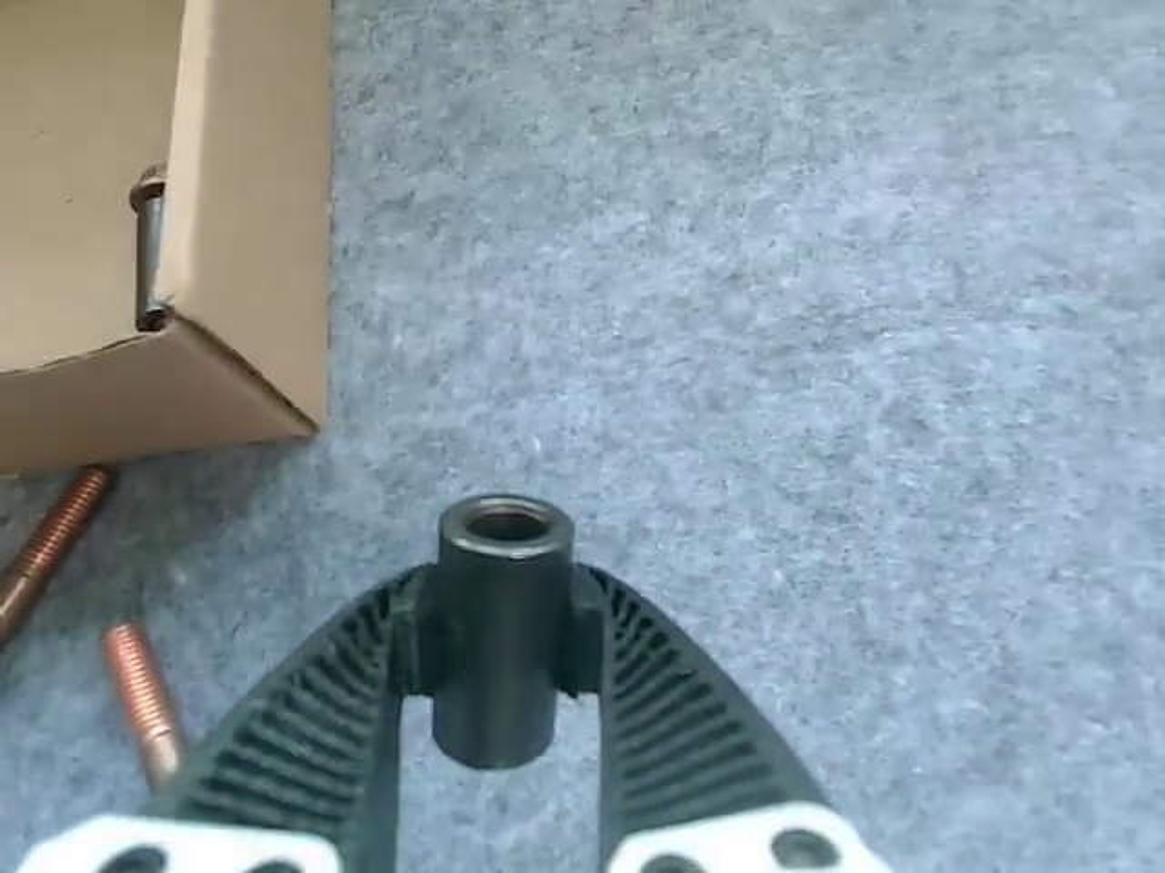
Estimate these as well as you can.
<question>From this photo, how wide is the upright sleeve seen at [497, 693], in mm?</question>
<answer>around 21 mm</answer>
